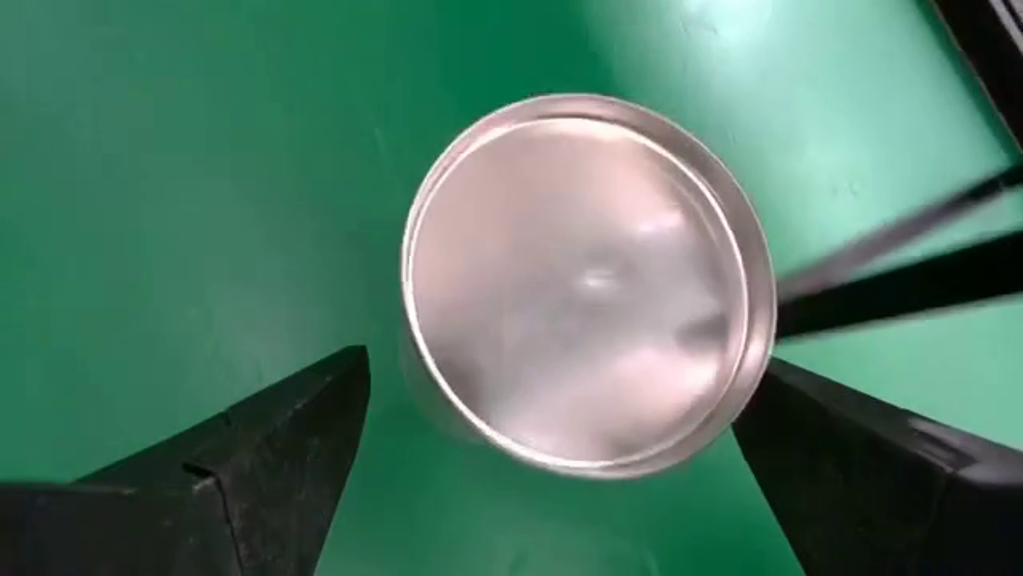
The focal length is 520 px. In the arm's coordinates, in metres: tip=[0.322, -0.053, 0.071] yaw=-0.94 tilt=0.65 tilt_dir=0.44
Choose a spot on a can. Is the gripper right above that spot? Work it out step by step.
Can: at (587, 352)
Going straight down, the gripper lands at: (556, 377)
Gap right in the image ≈ 0.000 m
Gap up in the image ≈ 0.002 m
Image right, in the arm's axes = (cos(yaw), sin(yaw)) = (cos(-0.94), sin(-0.94)) = (0.590, -0.808)
Image up, in the arm's axes = (-sin(yaw), cos(yaw)) = (0.808, 0.590)
Move = gap right × image right + gap up × image up = 0.000 × (0.590, -0.808) + 0.002 × (0.808, 0.590) = (0.002, 0.001) m
Goal = tip + move = (0.322, -0.053) + (0.002, 0.001) = (0.324, -0.052) m
Length of the move = √(0.002² + 0.001²) = 0.002 m
Lined up (within 0.02 m)? 0.002 < 0.02, so yes
